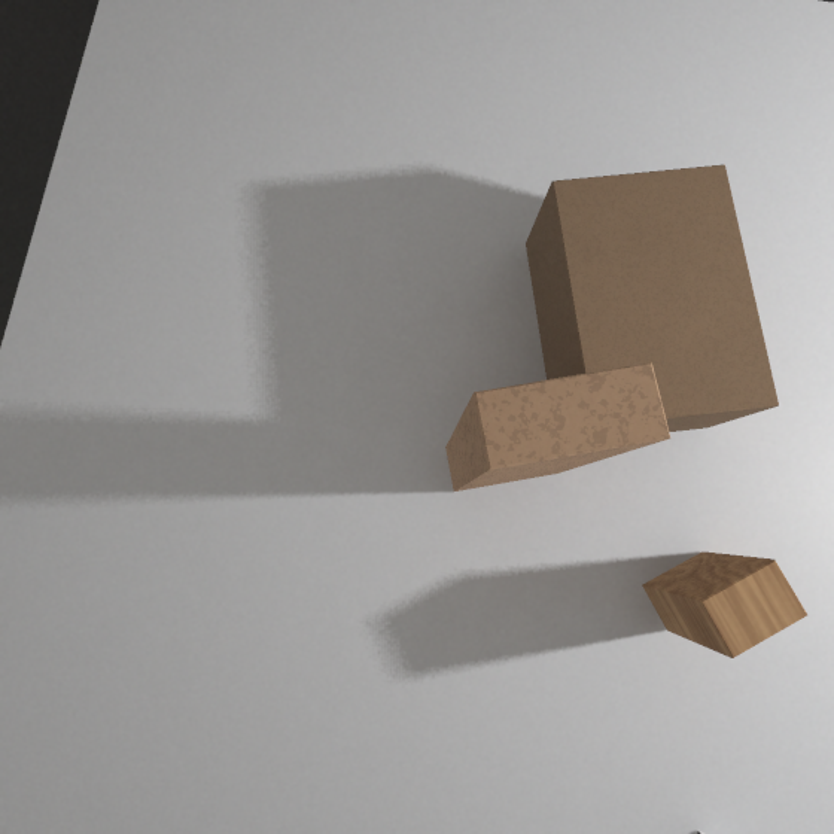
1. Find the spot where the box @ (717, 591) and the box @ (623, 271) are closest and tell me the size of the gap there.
8.6 centimeters
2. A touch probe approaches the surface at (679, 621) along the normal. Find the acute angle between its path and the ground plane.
0°
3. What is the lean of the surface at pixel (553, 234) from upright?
1°
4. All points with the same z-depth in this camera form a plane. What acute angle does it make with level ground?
10°
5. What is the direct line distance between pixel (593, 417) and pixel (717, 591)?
16.3 centimeters
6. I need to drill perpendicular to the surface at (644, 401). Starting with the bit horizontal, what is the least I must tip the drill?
90°
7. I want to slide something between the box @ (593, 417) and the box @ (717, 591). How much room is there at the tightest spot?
9.5 centimeters
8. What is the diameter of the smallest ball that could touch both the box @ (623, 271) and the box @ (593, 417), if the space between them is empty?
0.4 centimeters
